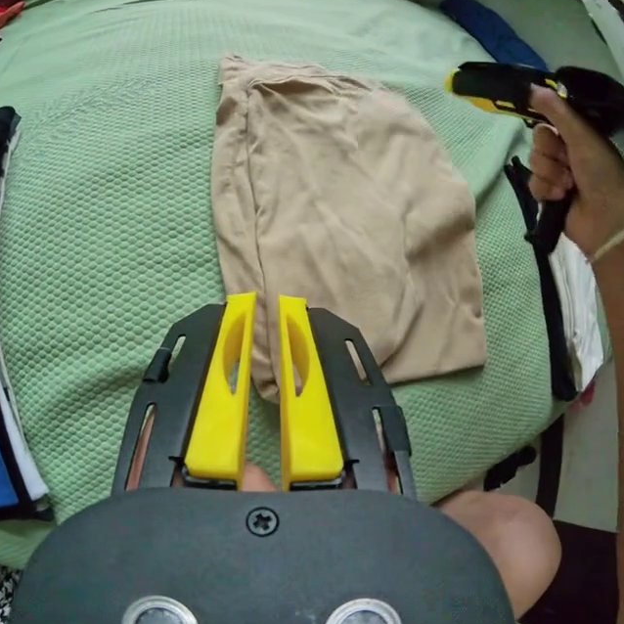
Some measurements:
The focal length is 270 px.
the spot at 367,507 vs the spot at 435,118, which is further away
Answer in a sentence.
That would be the spot at 435,118.

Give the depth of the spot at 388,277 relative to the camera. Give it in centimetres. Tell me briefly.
Depth: 24 cm.

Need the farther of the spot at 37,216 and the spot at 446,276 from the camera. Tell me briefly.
Probably the spot at 446,276.

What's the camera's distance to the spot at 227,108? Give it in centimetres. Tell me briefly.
Around 21 cm.

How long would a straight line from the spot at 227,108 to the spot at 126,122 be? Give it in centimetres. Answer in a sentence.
It comes to 10 cm.

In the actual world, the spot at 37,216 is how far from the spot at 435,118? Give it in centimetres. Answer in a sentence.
They're about 52 cm apart.

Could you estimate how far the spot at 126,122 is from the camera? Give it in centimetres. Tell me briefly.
About 19 cm.

